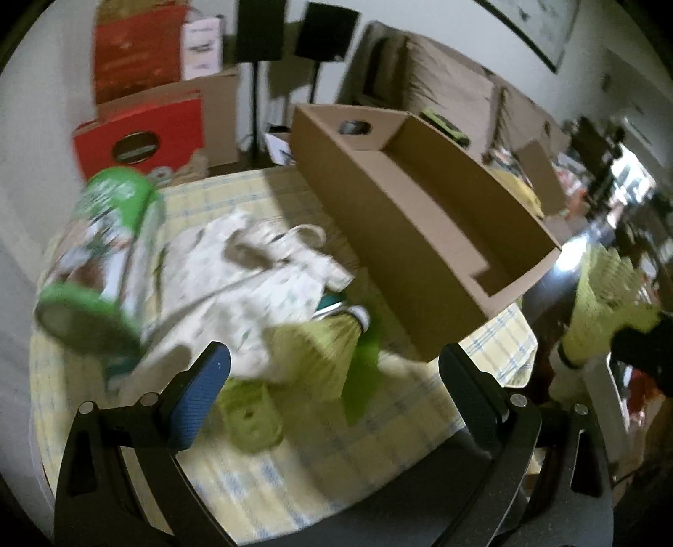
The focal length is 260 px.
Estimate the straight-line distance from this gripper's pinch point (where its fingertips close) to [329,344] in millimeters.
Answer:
48

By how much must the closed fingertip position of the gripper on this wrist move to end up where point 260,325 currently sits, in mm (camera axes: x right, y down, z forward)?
(-51, 3, 44)

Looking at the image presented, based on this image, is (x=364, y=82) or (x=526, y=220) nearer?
(x=526, y=220)

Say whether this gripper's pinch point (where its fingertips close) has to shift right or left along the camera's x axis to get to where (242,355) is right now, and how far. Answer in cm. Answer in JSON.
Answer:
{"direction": "left", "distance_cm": 6.4}

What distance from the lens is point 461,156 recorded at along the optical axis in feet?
1.132

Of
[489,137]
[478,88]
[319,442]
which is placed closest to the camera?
[319,442]

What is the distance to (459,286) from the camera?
16.4cm

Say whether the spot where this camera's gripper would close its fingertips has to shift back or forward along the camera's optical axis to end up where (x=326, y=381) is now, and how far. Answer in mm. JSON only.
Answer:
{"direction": "forward", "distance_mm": 50}

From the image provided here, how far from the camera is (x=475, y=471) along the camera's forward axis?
0.149 meters

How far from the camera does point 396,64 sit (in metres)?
0.720

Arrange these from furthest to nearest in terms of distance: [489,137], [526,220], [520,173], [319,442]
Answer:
1. [489,137]
2. [520,173]
3. [526,220]
4. [319,442]

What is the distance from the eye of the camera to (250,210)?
29.3 centimetres

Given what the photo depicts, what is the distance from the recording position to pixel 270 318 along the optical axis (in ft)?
0.581

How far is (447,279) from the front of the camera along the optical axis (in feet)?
0.563

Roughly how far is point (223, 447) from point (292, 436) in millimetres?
53

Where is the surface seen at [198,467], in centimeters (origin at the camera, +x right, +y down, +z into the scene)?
(-9.8, 14.1, 12.9)

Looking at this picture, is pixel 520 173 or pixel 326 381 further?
pixel 520 173

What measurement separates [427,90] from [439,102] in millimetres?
65

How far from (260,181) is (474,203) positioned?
1.041 ft

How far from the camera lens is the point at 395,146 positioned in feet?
1.495

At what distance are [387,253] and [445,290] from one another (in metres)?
0.069

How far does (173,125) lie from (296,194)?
1.162 ft

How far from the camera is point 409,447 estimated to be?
0.546 ft

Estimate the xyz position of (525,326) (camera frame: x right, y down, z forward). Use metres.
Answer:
(0.251, 0.072, 0.268)

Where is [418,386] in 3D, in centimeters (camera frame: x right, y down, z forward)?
(7.3, 10.0, 20.2)

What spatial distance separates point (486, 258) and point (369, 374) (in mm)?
249

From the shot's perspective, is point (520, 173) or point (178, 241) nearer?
point (178, 241)
